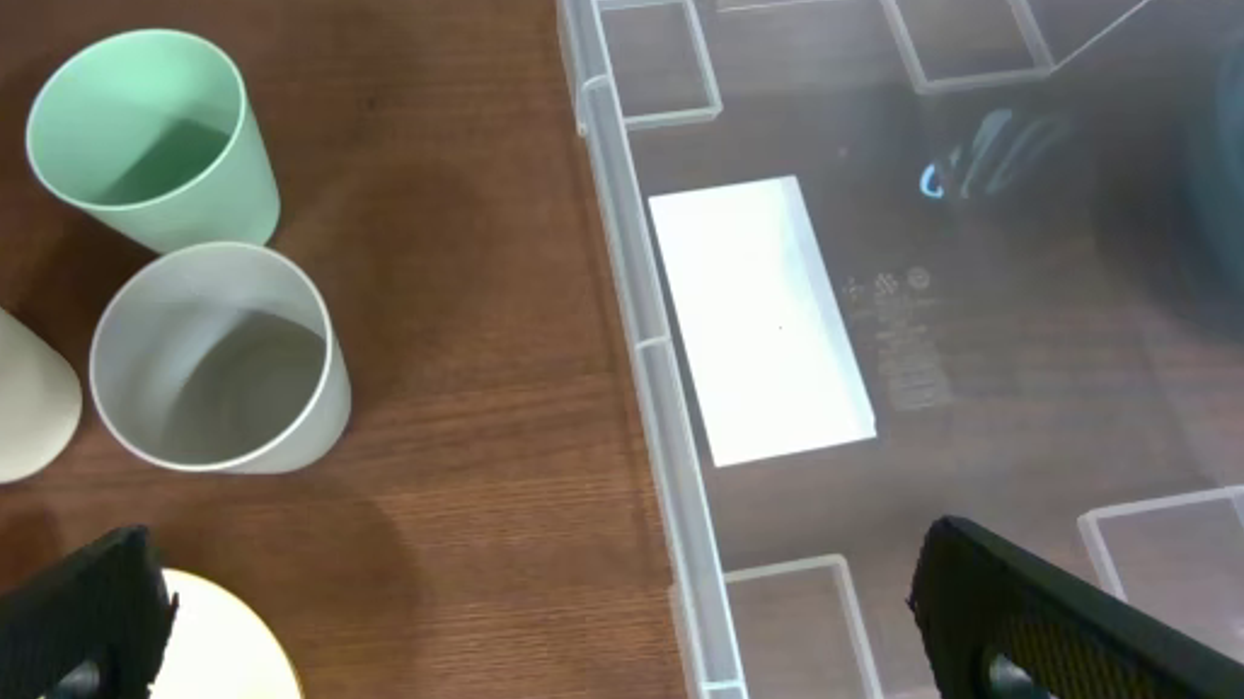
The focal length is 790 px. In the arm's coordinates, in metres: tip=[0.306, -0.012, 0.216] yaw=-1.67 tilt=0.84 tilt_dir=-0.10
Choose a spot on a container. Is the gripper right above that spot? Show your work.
Container: at (942, 64)
Going straight down, the gripper lands at: (540, 595)
Gap right in the picture: about 0.200 m
Gap up in the picture: about 0.253 m
Picture right, in the arm's axes = (cos(yaw), sin(yaw)) = (cos(-1.67), sin(-1.67)) = (-0.099, -0.995)
Picture up, in the arm's axes = (-sin(yaw), cos(yaw)) = (0.995, -0.099)
Move = gap right * picture right + gap up * picture up = 0.200 * (-0.099, -0.995) + 0.253 * (0.995, -0.099) = (0.232, -0.224) m
Target = tip + move = (0.306, -0.012) + (0.232, -0.224) = (0.538, -0.236) m
Length of the move = sqrt(0.232^2 + (-0.224)^2) = 0.322 m
Lined up (within 0.02 m)? 0.322 >= 0.02, so no
